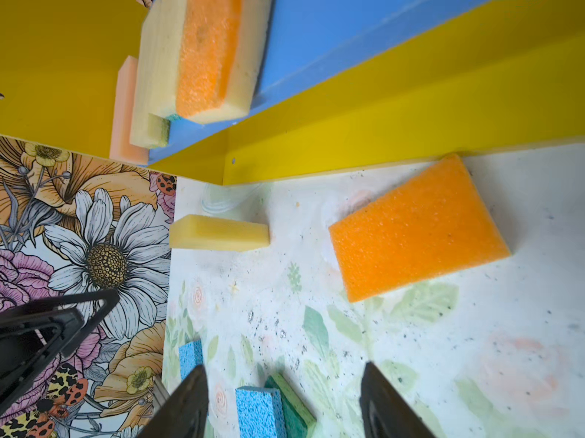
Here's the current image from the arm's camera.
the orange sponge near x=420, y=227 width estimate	6.8 cm.
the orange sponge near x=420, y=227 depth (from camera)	18.0 cm.
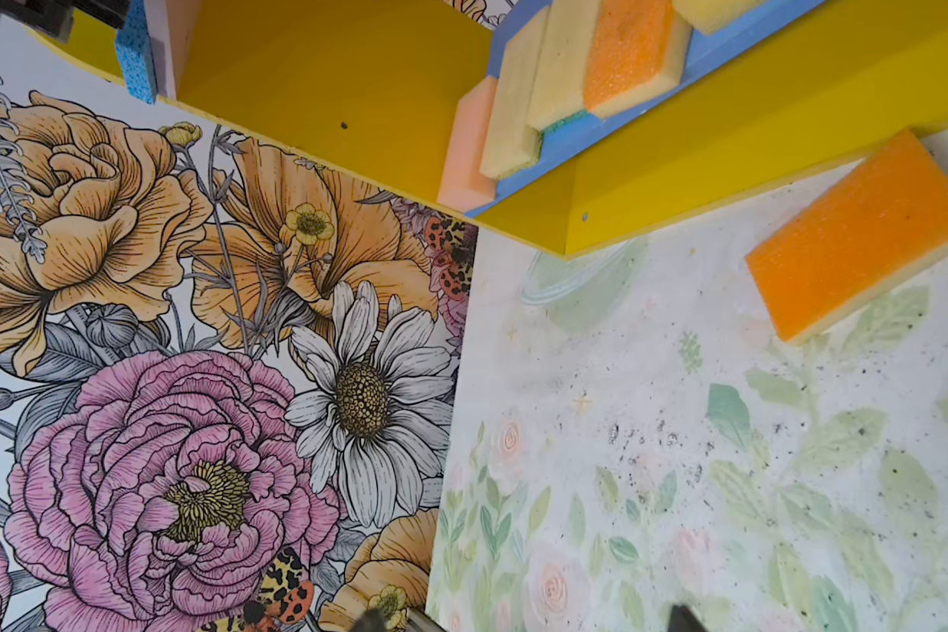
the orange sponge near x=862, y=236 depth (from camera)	30.6 cm.
